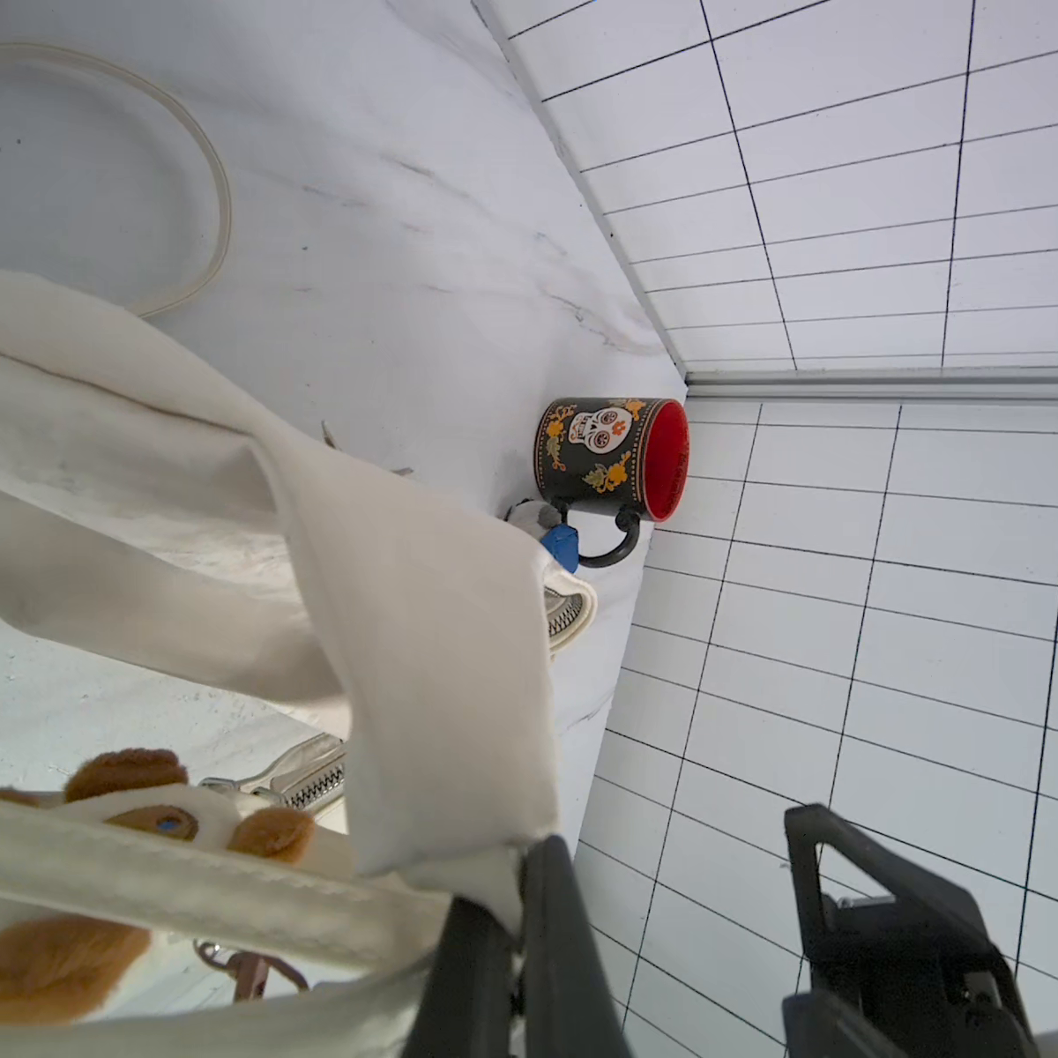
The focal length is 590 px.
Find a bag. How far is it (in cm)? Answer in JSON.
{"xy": [301, 575], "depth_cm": 10.3}
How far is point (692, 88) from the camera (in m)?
0.447
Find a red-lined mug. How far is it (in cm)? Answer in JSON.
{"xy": [613, 446], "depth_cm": 50.3}
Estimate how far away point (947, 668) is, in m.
0.630
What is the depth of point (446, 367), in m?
0.457
